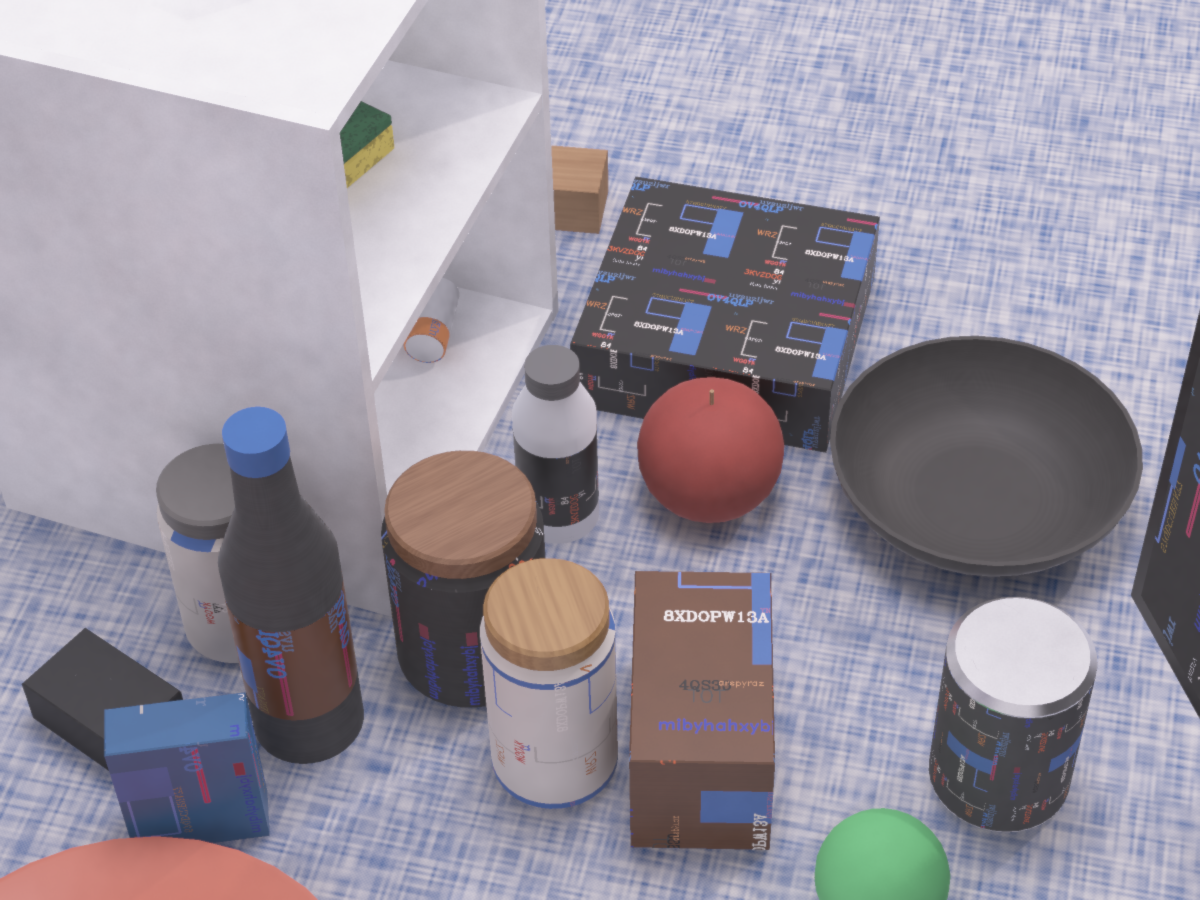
> From the viewpoint of this shot, is the box at pixel <702, 711> under 20 inches away? Answer yes or no.
no
> Can you tell how far the can at pixel <1011, 713> is from the camera? Measure in inches.
44.4 inches
> Tell me: the jar at pixel <453, 563> or the bowl at pixel <985, 455>, which is nearer the camera?
the jar
> Tell me how much more distant point <1126, 460> is than point <1175, 451>. Measure in inches.
11.8 inches
> From the camera, how far is point <542, 817>? Measure in inches.
48.0 inches
